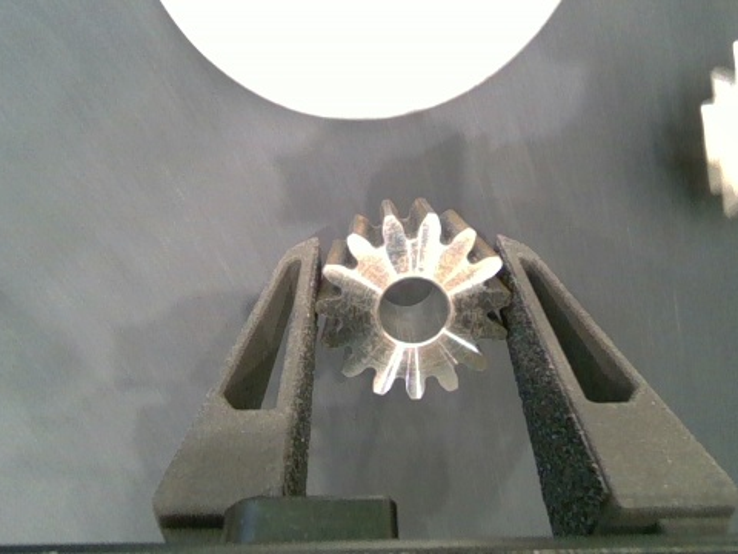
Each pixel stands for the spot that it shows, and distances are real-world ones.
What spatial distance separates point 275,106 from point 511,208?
0.272ft

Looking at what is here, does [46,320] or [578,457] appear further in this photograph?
[46,320]

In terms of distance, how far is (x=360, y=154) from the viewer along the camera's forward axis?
162 millimetres

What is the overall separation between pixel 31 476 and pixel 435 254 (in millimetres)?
196

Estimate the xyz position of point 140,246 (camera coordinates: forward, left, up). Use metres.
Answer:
(0.173, 0.080, 0.010)

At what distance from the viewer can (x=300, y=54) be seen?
0.150m

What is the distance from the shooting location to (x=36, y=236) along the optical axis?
17.4cm

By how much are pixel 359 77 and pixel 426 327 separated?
0.276ft

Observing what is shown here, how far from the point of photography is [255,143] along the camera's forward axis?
0.535ft

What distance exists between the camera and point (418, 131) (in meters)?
0.159

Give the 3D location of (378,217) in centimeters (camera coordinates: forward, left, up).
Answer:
(16.6, -0.3, 2.0)

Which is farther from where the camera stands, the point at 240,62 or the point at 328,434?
the point at 328,434

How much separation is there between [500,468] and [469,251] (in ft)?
0.363

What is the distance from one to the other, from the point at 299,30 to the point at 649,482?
142 mm

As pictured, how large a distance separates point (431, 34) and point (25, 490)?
229mm

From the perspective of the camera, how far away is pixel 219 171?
0.166m

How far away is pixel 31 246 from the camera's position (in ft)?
0.575

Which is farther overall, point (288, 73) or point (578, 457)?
point (288, 73)

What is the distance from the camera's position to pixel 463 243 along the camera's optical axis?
0.339 feet

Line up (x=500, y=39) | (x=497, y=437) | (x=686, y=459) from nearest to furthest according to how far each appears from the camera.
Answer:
(x=686, y=459) < (x=500, y=39) < (x=497, y=437)

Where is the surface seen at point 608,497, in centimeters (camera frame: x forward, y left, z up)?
(6.4, -3.1, -2.8)

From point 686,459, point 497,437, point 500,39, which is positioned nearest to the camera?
point 686,459

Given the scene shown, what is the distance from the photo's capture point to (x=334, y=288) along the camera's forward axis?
0.352 feet
